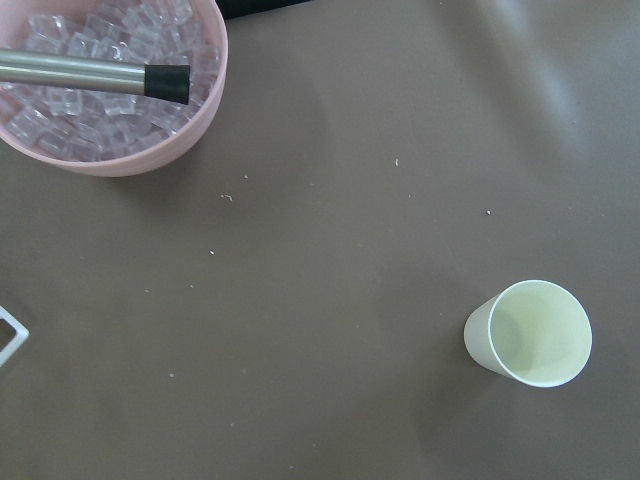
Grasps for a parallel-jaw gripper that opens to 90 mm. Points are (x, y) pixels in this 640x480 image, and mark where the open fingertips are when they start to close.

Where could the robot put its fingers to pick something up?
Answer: [[512, 277], [535, 394]]

